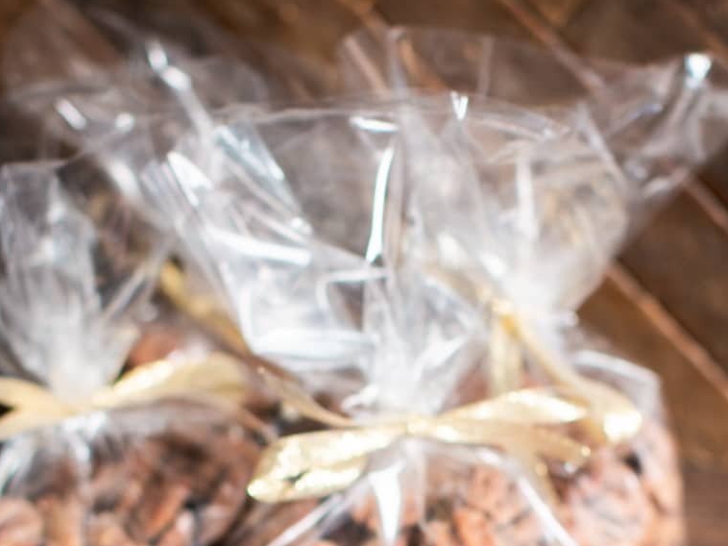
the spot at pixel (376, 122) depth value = 61.0 cm.
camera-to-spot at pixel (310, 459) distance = 61.2 cm.
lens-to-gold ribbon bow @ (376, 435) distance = 62.2 cm.
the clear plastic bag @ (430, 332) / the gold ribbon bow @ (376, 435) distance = 3.8 cm.
